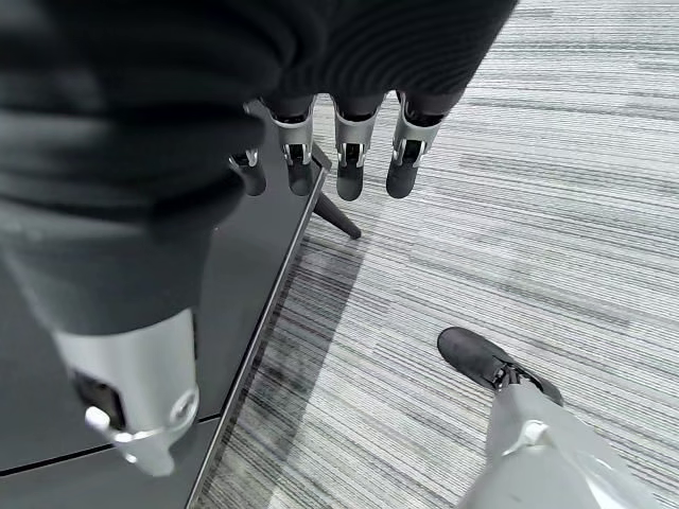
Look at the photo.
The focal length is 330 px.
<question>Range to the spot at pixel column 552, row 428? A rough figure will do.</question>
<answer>roughly 242 mm</answer>
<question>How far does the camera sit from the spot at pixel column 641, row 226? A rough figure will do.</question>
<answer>roughly 493 mm</answer>
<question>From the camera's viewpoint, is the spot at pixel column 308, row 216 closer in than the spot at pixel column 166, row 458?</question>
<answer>no</answer>
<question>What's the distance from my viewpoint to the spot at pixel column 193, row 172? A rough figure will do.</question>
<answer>roughly 57 mm</answer>
